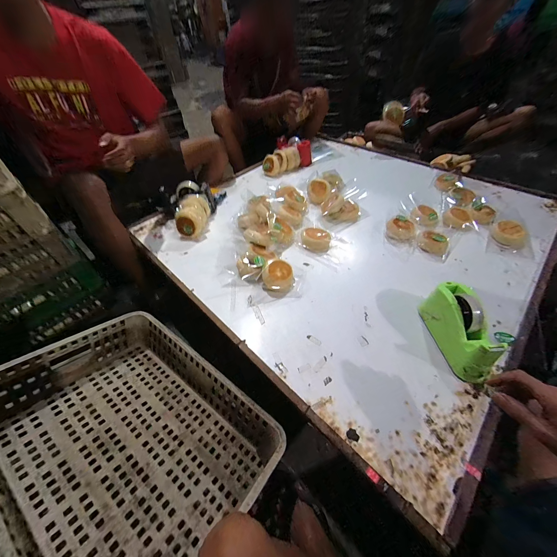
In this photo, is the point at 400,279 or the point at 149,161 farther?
the point at 149,161

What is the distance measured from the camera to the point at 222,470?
594 mm

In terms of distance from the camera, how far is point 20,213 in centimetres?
67.8

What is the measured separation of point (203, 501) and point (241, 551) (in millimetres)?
333

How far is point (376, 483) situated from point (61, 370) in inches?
31.47

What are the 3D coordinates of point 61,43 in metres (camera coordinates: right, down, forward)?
(-0.647, -0.700, 0.723)

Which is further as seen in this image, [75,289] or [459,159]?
[459,159]

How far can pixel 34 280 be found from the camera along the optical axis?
0.796 metres

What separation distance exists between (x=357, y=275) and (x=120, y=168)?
0.800m

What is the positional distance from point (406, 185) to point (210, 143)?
0.900m

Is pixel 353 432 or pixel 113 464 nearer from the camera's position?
pixel 353 432

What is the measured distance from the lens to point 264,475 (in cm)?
49.0

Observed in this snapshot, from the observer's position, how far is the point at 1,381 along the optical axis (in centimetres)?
55.4

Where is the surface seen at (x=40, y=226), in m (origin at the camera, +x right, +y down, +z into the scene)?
(-0.712, -0.156, 0.726)

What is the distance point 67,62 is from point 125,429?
1.098 m

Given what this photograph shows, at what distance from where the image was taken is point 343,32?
158.6 centimetres

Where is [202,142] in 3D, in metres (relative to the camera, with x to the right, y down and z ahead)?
(-0.337, -0.601, 1.069)

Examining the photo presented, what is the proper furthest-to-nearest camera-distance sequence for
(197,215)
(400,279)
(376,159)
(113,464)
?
(376,159)
(197,215)
(400,279)
(113,464)

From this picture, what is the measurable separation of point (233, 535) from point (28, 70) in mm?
1223

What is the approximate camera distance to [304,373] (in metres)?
0.541

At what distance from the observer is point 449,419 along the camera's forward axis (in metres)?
0.467

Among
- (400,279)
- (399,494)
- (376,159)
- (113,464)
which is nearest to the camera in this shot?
(399,494)

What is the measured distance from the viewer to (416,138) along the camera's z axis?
1.453 m
